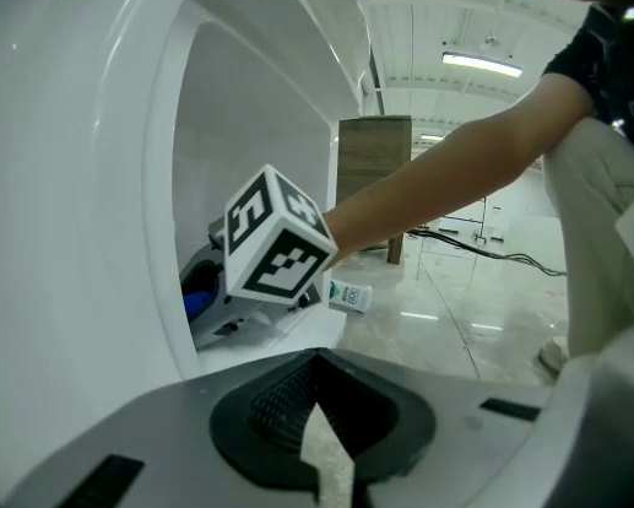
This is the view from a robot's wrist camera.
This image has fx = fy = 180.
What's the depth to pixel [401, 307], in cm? 45.5
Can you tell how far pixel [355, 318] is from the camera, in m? 0.401
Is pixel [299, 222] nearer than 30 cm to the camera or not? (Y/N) Y
